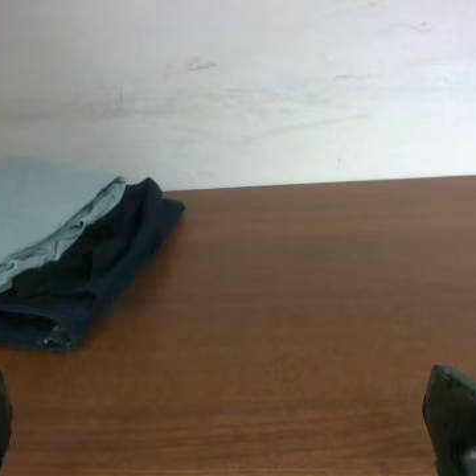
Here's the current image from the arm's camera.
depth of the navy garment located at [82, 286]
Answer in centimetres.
36.2 cm

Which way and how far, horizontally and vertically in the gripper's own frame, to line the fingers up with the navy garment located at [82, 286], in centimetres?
11.7 cm to the left, 12.2 cm down

